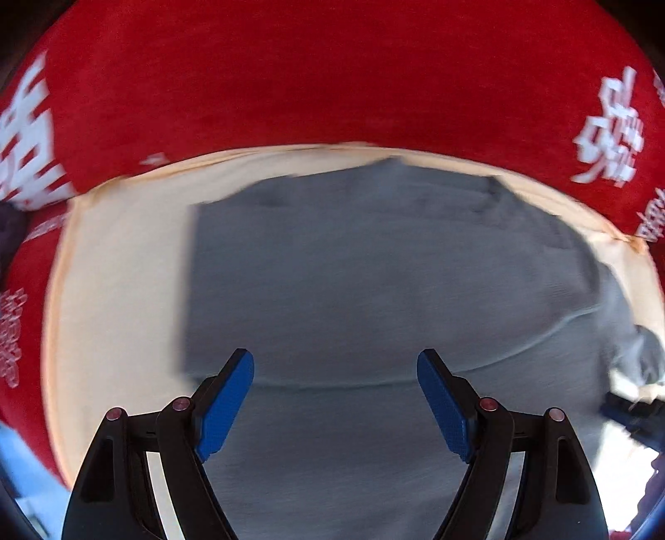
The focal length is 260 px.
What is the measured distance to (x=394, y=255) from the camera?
0.734ft

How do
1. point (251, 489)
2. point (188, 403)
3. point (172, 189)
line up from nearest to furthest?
point (188, 403)
point (251, 489)
point (172, 189)

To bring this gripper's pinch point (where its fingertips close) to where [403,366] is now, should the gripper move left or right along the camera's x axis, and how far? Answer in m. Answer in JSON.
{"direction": "right", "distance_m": 0.060}

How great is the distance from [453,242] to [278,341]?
19.1cm

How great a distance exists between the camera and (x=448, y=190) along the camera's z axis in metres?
0.27

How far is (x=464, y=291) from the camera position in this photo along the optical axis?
8.57 inches

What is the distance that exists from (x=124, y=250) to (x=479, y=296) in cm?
38.0

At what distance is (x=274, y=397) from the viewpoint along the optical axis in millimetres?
182

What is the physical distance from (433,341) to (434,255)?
80 millimetres

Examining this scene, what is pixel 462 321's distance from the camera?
20.9 cm

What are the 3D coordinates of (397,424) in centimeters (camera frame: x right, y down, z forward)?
(5.5, 11.4, 17.9)

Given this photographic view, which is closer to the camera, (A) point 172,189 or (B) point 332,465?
(B) point 332,465

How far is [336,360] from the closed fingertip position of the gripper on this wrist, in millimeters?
68

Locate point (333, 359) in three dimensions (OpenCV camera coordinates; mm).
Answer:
(3, 59, 194)

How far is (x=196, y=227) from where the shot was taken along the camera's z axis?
8.81 inches

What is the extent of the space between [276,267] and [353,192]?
10.7 centimetres

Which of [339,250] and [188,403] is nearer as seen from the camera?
[188,403]

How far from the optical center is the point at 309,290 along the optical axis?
0.21 metres

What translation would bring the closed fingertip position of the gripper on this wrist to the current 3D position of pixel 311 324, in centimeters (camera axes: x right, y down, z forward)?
(-1.4, -0.2, 7.1)

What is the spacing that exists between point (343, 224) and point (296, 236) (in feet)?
0.14

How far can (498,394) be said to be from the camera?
189mm

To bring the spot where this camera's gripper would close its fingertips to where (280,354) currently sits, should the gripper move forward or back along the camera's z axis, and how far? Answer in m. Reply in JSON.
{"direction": "forward", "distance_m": 0.062}

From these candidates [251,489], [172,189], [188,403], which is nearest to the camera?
[188,403]

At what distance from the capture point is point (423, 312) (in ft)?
0.69

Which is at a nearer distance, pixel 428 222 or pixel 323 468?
pixel 323 468

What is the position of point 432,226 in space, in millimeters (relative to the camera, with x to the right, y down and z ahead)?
(103, -57, 238)
